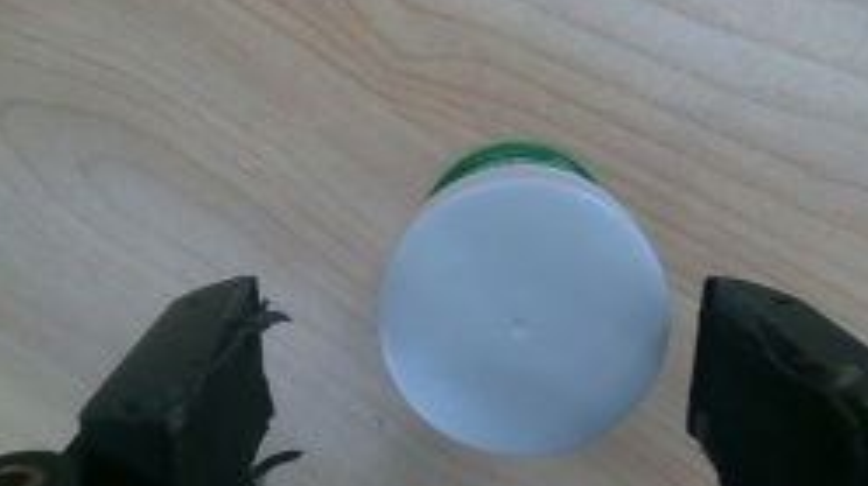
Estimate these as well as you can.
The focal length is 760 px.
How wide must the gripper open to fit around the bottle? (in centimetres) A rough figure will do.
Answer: 4
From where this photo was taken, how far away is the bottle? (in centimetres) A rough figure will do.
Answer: 10
